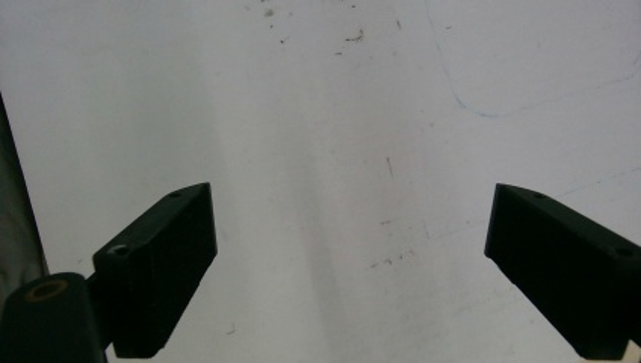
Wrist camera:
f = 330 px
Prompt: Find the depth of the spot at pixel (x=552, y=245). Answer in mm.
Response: 76 mm

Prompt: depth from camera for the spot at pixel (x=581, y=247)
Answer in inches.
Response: 2.7 in

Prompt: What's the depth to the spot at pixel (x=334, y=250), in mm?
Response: 231 mm

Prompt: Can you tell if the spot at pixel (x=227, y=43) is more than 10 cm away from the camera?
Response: yep

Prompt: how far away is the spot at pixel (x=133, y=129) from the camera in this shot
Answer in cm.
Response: 22.2 cm

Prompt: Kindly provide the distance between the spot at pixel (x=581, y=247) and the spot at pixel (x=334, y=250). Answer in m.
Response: 0.173 m

